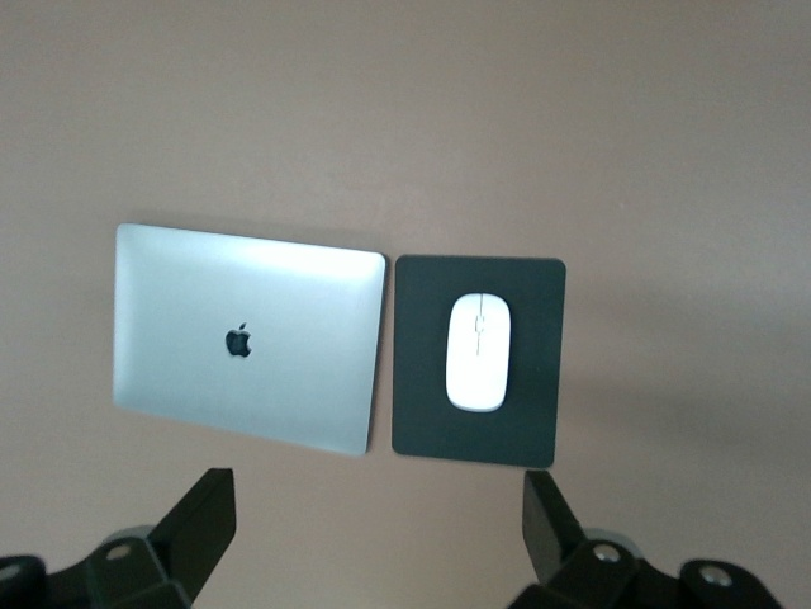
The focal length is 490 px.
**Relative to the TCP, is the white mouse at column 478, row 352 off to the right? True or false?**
True.

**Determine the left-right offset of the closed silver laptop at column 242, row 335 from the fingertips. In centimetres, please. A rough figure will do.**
17 to the left

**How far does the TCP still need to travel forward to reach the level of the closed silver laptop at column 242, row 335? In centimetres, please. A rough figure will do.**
36

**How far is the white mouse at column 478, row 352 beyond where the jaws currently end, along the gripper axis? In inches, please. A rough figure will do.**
12

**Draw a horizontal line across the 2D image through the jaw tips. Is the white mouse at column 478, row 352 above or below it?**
Above.

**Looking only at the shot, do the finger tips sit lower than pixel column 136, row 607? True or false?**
False.

